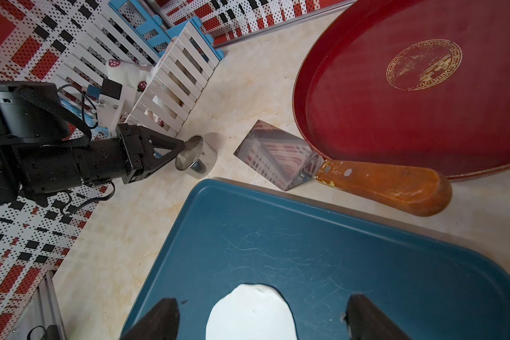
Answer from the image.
Q: how about the dough, up or down from the gripper's centerline in the gripper cam?
A. up B. down
A: B. down
Q: Exercise: find the lateral displacement from the fingertips to the dough.
A: 0.6 cm to the left
Q: What's the sideways correction so the jaws line up with the cup?
A. 10.7 cm to the right B. 10.7 cm to the left
A: B. 10.7 cm to the left
